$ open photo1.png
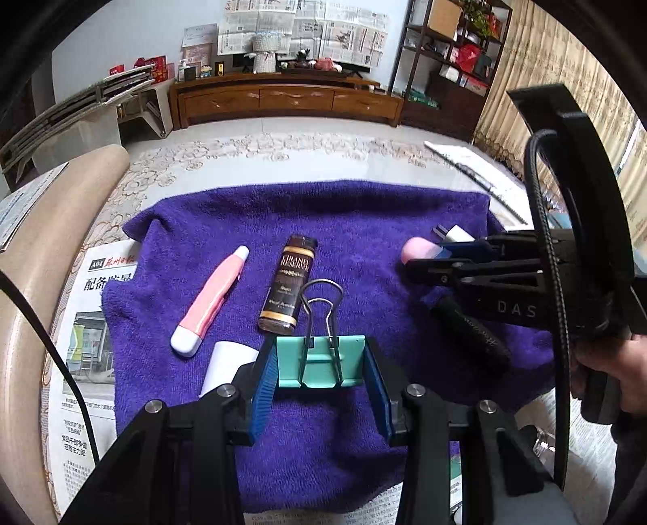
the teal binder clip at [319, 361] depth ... 11.2 cm
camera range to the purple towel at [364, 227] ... 21.8 cm
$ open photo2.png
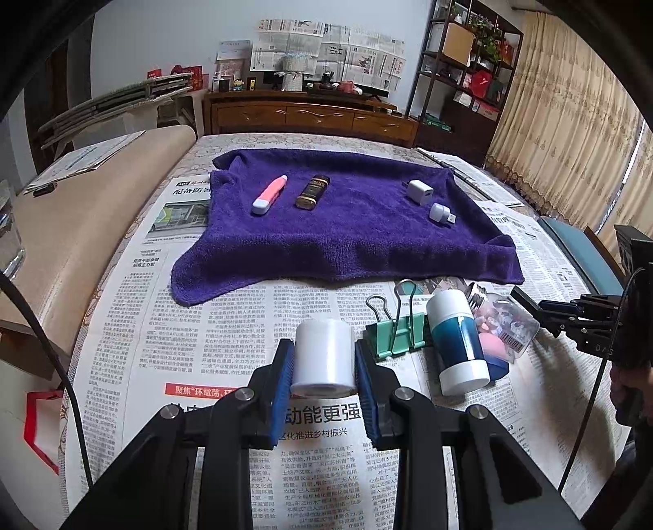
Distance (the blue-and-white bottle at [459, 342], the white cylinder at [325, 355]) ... 10.3 cm
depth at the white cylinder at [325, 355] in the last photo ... 10.0 cm
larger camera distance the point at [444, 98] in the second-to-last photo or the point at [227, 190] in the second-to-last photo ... The point at [444, 98] in the second-to-last photo
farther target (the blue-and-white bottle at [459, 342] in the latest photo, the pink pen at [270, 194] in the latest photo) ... The pink pen
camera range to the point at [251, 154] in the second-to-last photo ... 30.0 cm
